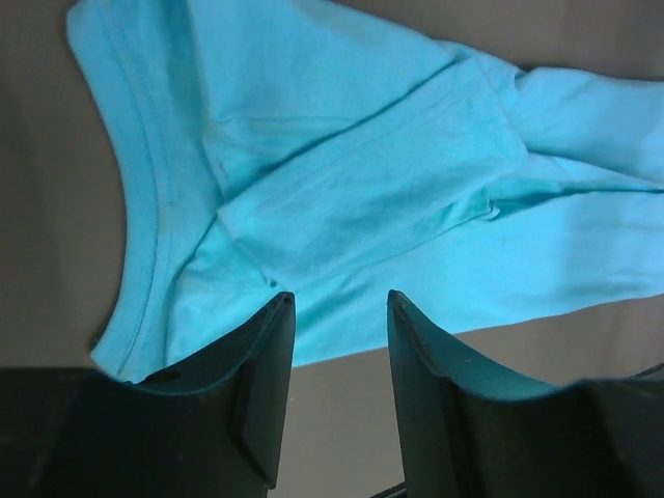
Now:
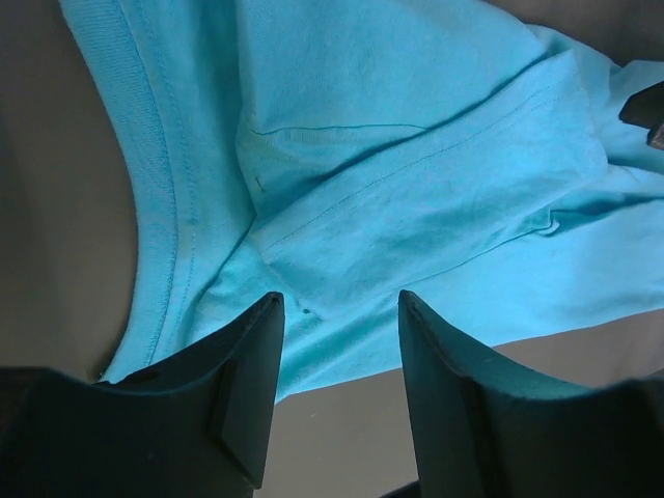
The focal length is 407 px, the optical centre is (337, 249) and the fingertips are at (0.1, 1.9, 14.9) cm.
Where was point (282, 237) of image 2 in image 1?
[245, 215]
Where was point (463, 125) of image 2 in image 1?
[388, 117]
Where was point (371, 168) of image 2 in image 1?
[316, 156]
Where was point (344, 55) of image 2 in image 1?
[279, 61]
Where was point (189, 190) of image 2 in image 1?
[166, 177]
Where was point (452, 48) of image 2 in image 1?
[366, 55]
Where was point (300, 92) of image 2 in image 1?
[246, 91]
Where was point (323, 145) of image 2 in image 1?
[271, 136]
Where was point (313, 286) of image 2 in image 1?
[275, 259]
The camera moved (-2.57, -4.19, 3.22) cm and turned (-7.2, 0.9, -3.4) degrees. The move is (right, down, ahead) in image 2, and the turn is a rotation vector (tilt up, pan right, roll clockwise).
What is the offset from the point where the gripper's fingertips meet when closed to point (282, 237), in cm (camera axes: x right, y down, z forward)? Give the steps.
Match in image 1: (245, 215)
Lens distortion: small
Without the rotation = (245, 215) rotated by (7.2, -0.9, 3.4) degrees = (240, 157)
Parallax in y = 157 - 237 = -80 px
Pixels from centre = 157 - 249 = -92 px
Depth = (focal length · move down - pixels from centre · move ahead) / parallax = (407 · (-4.19) - (-92) · 3.22) / (-80) = (-1705.33 - (-296.24)) / (-80) = -1409.09 / (-80) = 17.6 cm
Right of the camera = (x - centre x) · depth / focal length = (282 - 337) · 17.6 / 407 = -2.4 cm
Down from the camera = (y - centre y) · depth / focal length = (237 - 249) · 17.6 / 407 = -0.5 cm
Offset = (right, down, depth) - fingertips = (-2.4, -0.5, 17.6) - (0.1, 1.9, 14.9) = (-2.5, -2.4, 2.7) cm
Would the fingertips close on that exact spot? no
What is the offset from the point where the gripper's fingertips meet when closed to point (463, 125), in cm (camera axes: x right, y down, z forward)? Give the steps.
Match in image 1: (388, 117)
Lens distortion: small
Without the rotation = (388, 117) rotated by (7.2, -0.9, 3.4) degrees = (394, 61)
Parallax in x = 394 - 463 = -69 px
Pixels from centre = 394 - 337 = 57 px
Depth = (focal length · move right - pixels from centre · move ahead) / parallax = (407 · (-2.57) - 57 · 3.22) / (-69) = (-1045.99 - 183.54) / (-69) = -1229.53 / (-69) = 17.8 cm
Right of the camera = (x - centre x) · depth / focal length = (463 - 337) · 17.8 / 407 = 5.5 cm
Down from the camera = (y - centre y) · depth / focal length = (125 - 249) · 17.8 / 407 = -5.4 cm
Offset = (right, down, depth) - fingertips = (5.5, -5.4, 17.8) - (0.1, 1.9, 14.9) = (5.4, -7.3, 2.9) cm
Would the fingertips close on that exact spot? no
